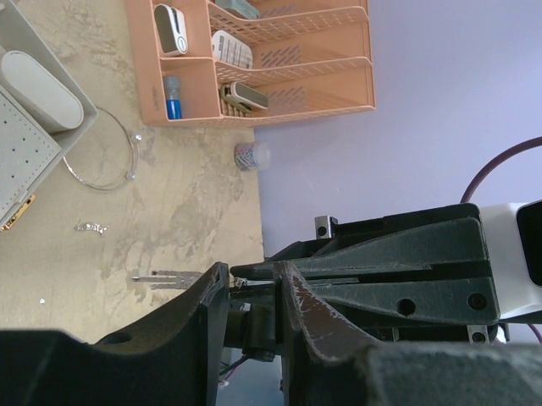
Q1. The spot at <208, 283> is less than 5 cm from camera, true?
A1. No.

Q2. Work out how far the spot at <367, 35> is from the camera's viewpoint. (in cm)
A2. Somewhere near 67 cm.

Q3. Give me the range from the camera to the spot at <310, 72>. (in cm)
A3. 69 cm or so.

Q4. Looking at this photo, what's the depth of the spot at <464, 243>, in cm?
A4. 18 cm from the camera.

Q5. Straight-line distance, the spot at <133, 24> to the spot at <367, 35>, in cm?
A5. About 41 cm apart.

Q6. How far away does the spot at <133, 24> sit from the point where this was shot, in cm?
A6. Approximately 49 cm.

